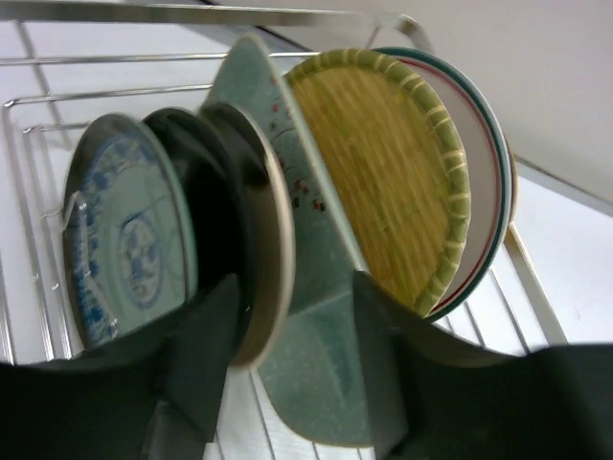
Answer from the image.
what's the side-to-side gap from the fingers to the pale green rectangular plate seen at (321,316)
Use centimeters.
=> About 1.1 centimeters to the right.
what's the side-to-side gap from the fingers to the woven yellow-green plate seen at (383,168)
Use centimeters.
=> About 4.6 centimeters to the right.
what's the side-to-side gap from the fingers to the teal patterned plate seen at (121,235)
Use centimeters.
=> About 10.3 centimeters to the left.
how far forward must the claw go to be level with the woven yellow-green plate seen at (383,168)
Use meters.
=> Approx. 0.076 meters.
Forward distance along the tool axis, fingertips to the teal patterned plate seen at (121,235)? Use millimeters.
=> Around 58 millimeters to go.
